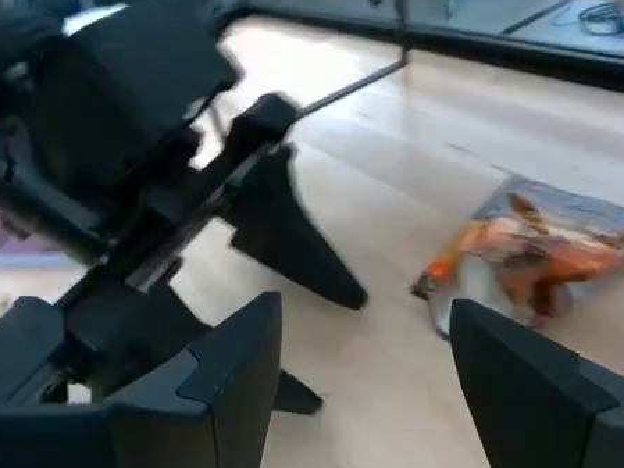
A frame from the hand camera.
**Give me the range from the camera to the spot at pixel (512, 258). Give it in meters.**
The camera is 0.203 meters from the spot at pixel (512, 258).

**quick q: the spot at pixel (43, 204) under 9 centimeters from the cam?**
no

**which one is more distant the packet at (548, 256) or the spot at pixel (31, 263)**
The spot at pixel (31, 263), it's more distant.

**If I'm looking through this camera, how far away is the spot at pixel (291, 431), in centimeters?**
The camera is 17.9 centimeters from the spot at pixel (291, 431).

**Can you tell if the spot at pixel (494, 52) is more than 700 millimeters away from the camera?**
no

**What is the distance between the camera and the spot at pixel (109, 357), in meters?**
Looks like 0.131 meters.

